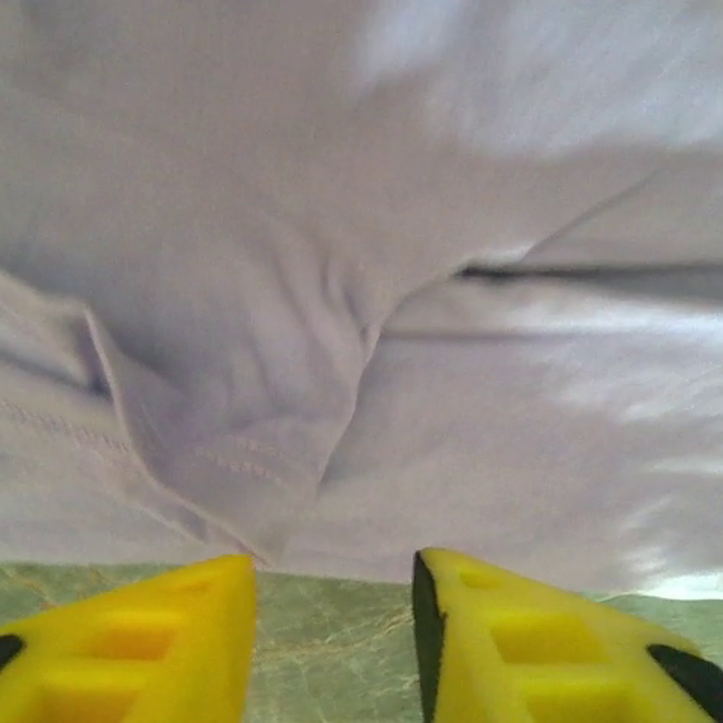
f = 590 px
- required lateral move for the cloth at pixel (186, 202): left
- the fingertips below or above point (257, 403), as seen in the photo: below
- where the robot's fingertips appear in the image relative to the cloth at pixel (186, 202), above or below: below
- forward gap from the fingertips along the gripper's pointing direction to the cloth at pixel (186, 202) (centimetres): 8
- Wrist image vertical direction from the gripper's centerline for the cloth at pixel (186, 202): up
